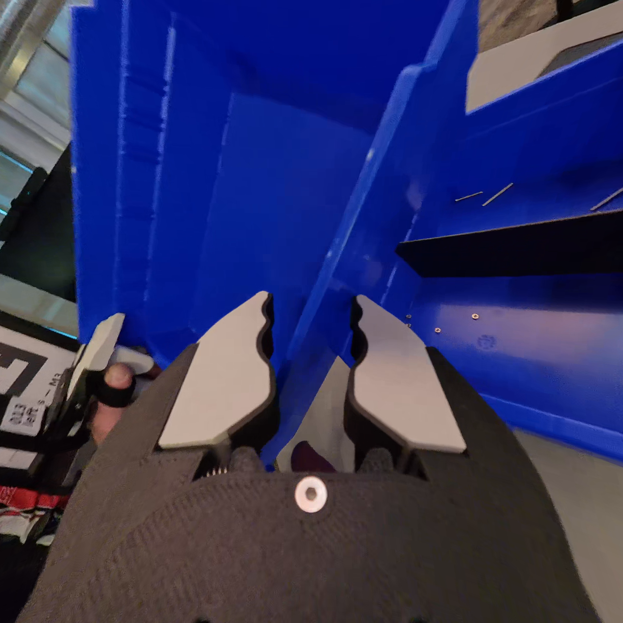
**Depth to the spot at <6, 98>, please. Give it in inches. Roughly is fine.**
123 in.

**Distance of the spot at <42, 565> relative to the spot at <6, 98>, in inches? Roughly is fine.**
205 in.

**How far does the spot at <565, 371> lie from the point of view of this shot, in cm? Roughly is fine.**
21 cm.

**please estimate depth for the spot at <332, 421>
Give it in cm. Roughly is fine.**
34 cm.

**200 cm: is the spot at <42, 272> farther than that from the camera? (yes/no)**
Yes.

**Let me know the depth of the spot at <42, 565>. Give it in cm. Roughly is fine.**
30 cm.

